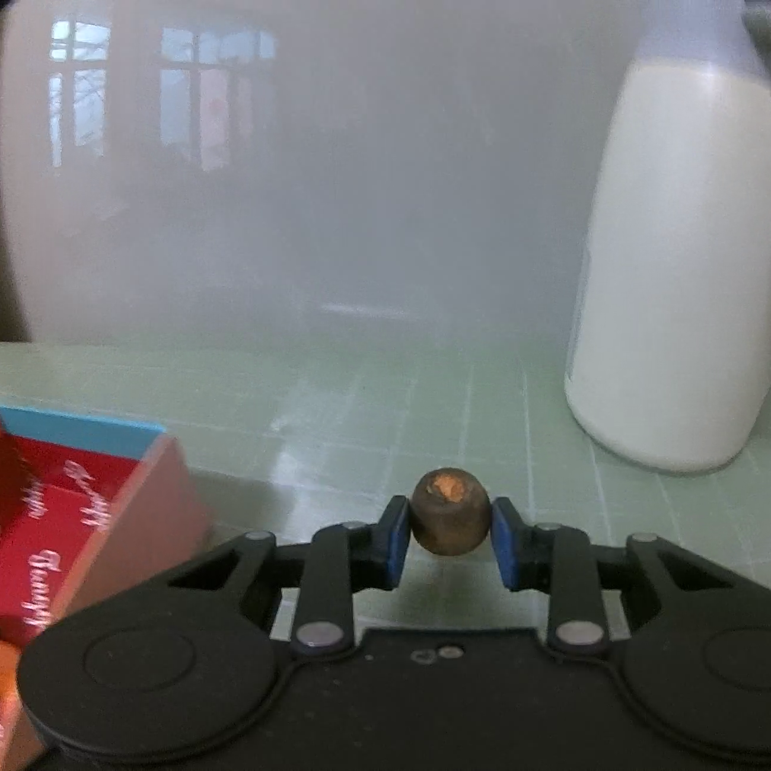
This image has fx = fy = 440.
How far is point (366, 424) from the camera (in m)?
0.26
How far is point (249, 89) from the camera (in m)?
0.26
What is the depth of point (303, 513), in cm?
20.1
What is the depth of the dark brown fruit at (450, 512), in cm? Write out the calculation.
Real span ≈ 2.7 cm
Edges: (450, 468), (450, 556)
Apparent span = 556 − 468 = 88 px
Distance from the camera = focal length × real span / apparent span = 440 × 2.7 / 88 = 13.5 cm
